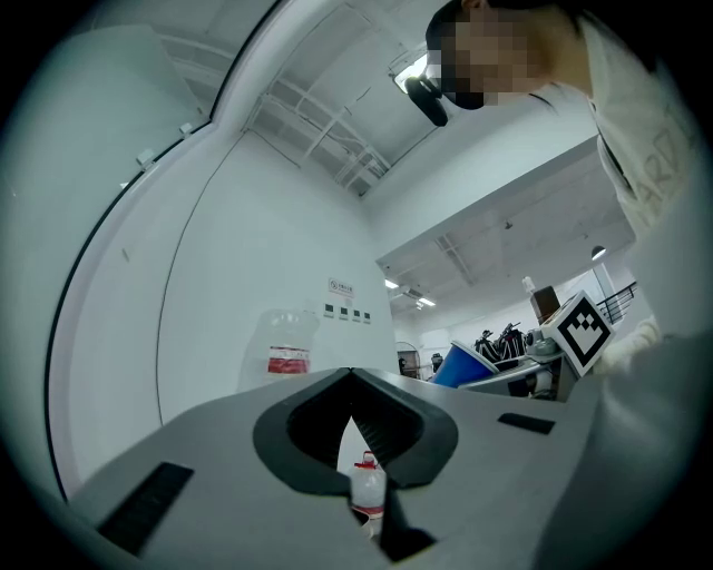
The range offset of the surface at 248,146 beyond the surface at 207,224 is 0.42 meters.
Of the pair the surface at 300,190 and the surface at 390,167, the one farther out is the surface at 390,167.
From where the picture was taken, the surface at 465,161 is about 1.36 meters away.
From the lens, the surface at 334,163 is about 2.09 meters away.
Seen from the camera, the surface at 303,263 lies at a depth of 1.21 meters.
